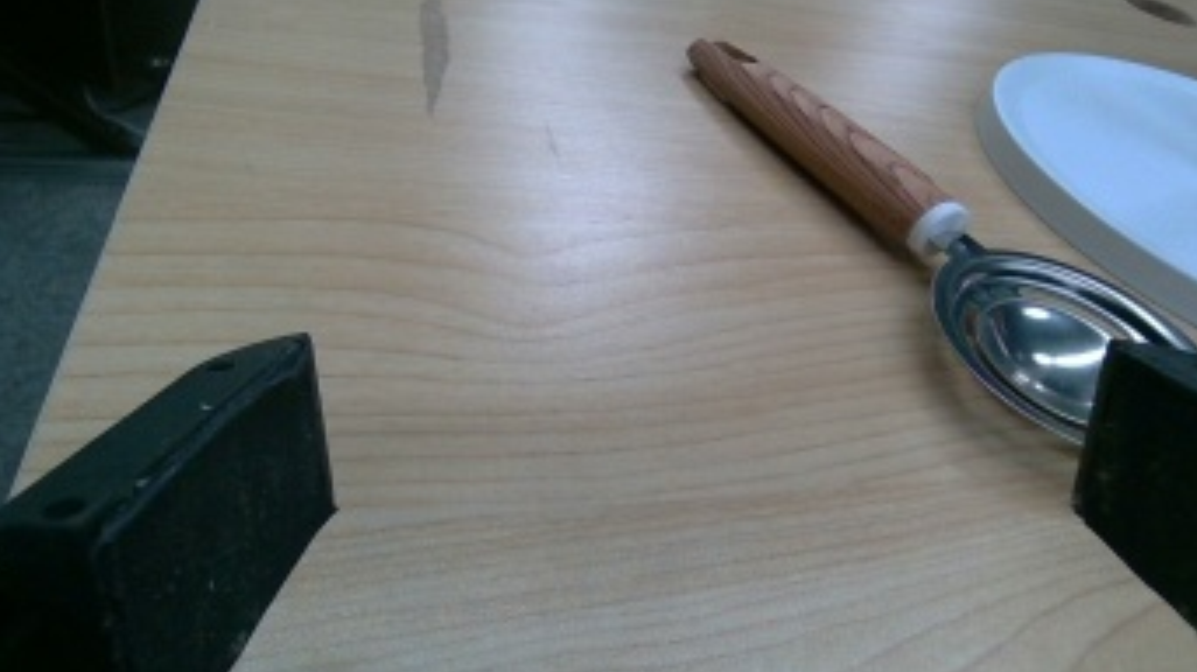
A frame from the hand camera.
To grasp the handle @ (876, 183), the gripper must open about 0.020 m.
